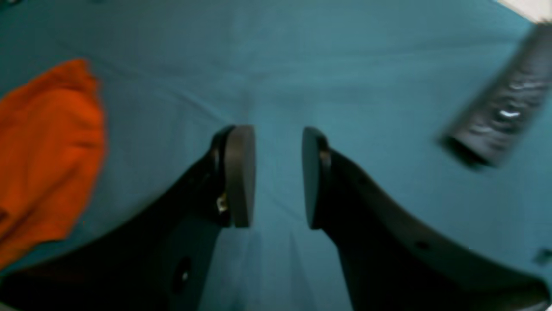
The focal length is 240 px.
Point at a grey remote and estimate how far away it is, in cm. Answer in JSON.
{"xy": [496, 121], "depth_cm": 18.8}
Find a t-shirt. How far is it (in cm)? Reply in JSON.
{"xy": [47, 151], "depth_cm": 21.4}
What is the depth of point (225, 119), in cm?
21.7
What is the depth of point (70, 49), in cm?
24.3
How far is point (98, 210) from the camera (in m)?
0.212
